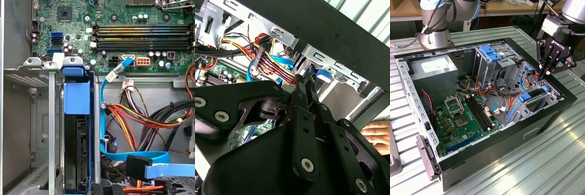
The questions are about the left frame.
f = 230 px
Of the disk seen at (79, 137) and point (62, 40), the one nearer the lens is the disk seen at (79, 137).
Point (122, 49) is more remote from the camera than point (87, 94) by 14 cm.
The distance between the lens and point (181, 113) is 32 cm.
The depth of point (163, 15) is 34 cm.
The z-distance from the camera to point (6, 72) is 20 cm.
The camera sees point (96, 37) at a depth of 33 cm.
